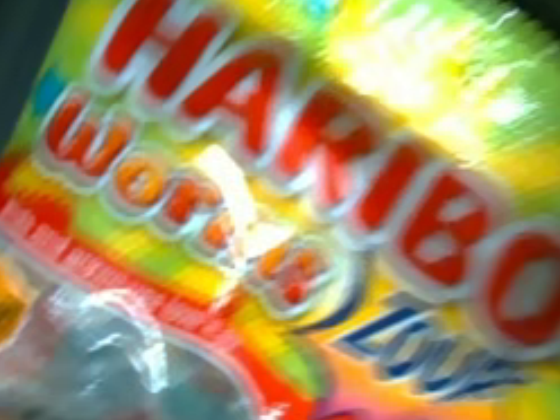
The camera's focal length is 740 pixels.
Prompt: does the camera sit more than 0.11 meters from point (186, 154)
Response: yes

Prompt: What depth would a depth sensor at the camera report for point (197, 308)?
Response: 0.146 meters

Prompt: Distance of point (283, 258) relative to the Haribo packet at (315, 269)?
Response: 0.006 meters

Prompt: What's the depth to point (208, 233)?
Response: 0.145 meters

Prompt: How far away from the viewer does the Haribo packet at (315, 269) sit?
Response: 0.141 meters

Prompt: what is distance between point (123, 405) and point (186, 154)
Response: 0.052 meters

Prompt: what depth is point (482, 175) at
Response: 0.136 meters

Prompt: Point (283, 258) and point (5, 120): which one is nearer to the camera?
Response: point (283, 258)

